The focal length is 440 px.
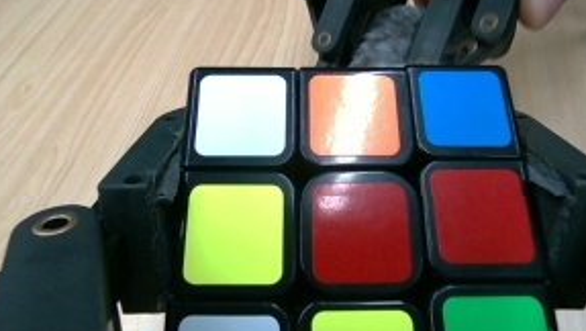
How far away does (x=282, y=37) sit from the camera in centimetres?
32.7

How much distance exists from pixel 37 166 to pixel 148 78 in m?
0.095

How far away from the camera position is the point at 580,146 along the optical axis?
0.222 meters

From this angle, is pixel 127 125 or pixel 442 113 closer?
pixel 442 113

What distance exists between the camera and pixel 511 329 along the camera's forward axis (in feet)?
0.233

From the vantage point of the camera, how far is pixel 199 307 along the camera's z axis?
0.248 feet

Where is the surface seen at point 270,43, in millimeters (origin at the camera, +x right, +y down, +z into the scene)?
(-16, -90, 325)

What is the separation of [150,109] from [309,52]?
4.64 inches

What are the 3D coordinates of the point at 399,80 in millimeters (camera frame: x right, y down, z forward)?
(22, -18, 91)

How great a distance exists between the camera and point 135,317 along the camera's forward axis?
0.219 metres

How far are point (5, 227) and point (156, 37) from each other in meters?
0.177

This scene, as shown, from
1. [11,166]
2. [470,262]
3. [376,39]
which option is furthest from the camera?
[11,166]

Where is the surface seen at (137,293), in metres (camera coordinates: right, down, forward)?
(-0.028, 0.023, 0.084)

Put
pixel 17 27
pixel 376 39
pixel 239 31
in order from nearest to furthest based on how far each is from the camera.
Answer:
pixel 376 39 < pixel 239 31 < pixel 17 27

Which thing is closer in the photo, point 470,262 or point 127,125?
point 470,262

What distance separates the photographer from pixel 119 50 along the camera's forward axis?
36.0 cm

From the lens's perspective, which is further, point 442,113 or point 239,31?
point 239,31

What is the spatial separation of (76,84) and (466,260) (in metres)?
0.342

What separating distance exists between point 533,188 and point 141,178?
0.233ft

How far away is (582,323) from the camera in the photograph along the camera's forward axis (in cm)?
17.5

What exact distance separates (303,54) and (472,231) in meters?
0.253

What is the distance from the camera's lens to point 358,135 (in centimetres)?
8.5

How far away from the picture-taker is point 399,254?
0.251 feet
